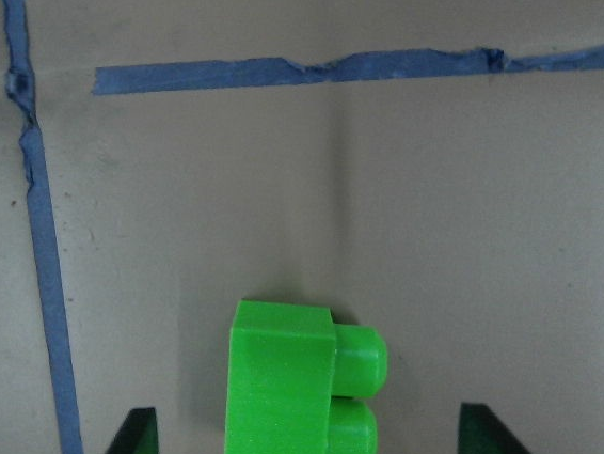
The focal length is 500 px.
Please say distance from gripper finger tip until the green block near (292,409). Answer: 0.7 in
